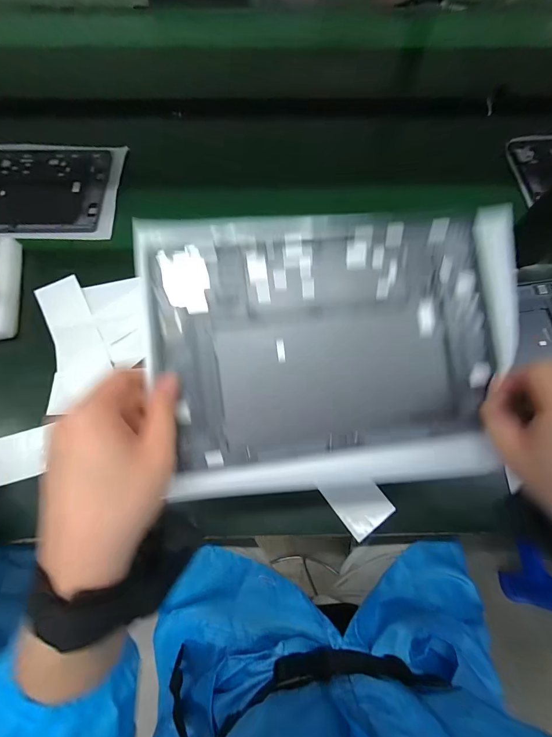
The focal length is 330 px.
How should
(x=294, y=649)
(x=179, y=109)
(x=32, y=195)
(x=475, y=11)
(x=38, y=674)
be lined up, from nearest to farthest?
1. (x=38, y=674)
2. (x=294, y=649)
3. (x=32, y=195)
4. (x=179, y=109)
5. (x=475, y=11)

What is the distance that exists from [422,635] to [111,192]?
749mm

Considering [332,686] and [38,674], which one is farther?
[332,686]

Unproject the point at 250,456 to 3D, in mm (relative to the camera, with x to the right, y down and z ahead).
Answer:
(-19, 65, 243)

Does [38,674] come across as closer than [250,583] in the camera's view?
Yes

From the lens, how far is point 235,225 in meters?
0.245

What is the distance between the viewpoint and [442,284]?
26.3 centimetres

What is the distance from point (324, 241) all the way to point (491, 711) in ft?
1.183

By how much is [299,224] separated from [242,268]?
0.055 meters

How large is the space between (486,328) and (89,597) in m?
0.321

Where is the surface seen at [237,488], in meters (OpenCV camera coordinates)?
(-0.028, 0.088, 0.240)

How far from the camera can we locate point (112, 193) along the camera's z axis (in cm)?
52.7

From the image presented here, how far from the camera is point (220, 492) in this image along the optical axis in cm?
23.6

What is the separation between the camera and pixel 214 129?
0.708 m

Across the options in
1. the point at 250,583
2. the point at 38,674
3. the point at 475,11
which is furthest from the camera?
the point at 475,11

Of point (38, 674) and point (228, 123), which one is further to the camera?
point (228, 123)

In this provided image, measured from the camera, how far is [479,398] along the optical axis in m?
0.254

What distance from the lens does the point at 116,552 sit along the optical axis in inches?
7.14

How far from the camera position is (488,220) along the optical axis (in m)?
0.258

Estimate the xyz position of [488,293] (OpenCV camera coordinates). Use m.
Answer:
(0.166, -0.059, 0.259)

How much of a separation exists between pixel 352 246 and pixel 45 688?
34.6 centimetres

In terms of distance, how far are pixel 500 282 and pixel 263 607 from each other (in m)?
0.457

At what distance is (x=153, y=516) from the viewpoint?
198mm
